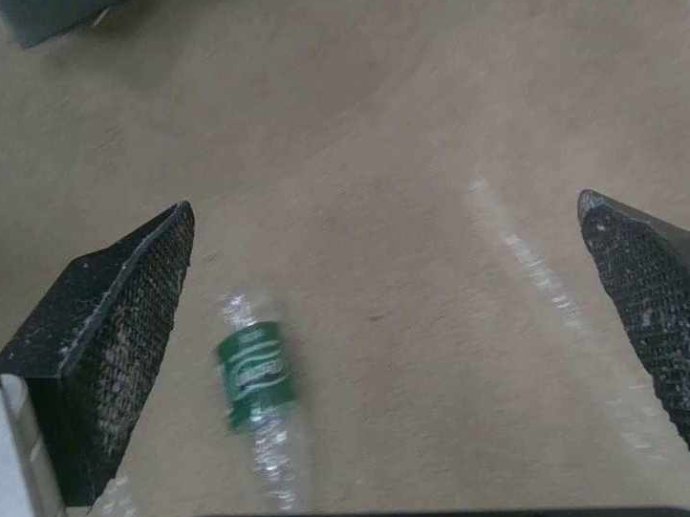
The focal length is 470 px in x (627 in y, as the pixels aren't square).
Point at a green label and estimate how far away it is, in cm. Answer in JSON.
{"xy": [251, 353], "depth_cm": 42.1}
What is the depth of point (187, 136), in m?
0.570
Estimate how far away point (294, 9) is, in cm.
65.1
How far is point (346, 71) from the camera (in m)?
0.616
